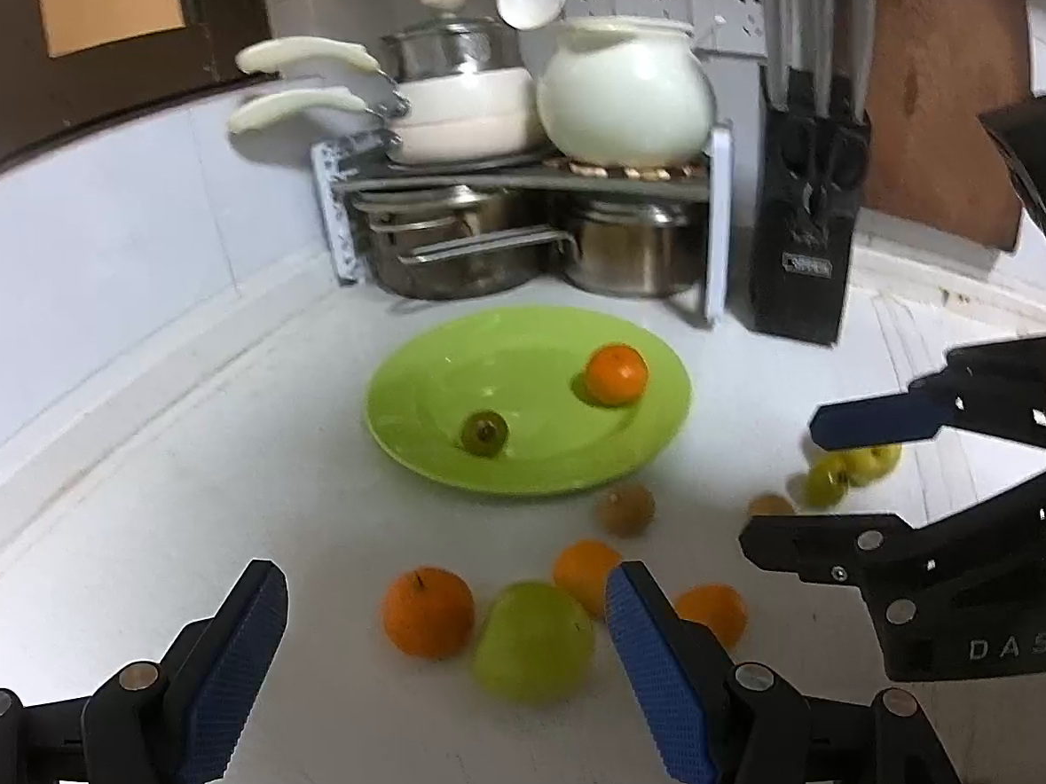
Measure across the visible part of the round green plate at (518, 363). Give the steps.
Actual size: about 21.3 cm
Opposite edges: (366, 401), (688, 401)
Apparent size = 688 - 366 = 322 px
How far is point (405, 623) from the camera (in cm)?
21.5
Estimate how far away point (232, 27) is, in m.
0.454
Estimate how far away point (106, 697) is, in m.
0.065
